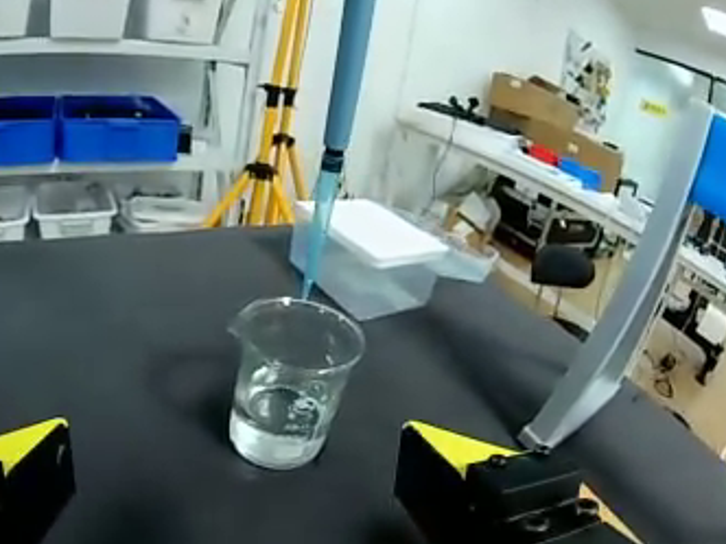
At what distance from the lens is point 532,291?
2566 millimetres

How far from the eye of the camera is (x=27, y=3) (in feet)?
3.05

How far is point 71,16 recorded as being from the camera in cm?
102.6

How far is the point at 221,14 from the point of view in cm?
170.6

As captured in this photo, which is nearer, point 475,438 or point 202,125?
point 475,438

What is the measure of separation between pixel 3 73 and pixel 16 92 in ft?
0.37

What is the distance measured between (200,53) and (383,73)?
1.45 metres

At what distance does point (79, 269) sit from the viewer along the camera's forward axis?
1.186 feet

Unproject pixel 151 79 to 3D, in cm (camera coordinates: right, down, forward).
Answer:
(-90.5, -88.0, 178.5)

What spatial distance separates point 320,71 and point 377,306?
2173 millimetres

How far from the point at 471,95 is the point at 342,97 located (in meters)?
3.28

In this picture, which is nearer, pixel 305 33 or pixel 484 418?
pixel 484 418

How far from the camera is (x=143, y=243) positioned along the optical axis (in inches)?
17.09

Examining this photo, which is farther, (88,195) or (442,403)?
(88,195)

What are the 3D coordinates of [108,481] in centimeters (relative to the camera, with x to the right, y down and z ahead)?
(-12.7, 11.3, 19.7)

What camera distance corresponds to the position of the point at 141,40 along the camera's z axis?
1243 mm

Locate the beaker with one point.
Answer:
(294,385)

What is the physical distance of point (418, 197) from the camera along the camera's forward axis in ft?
10.14
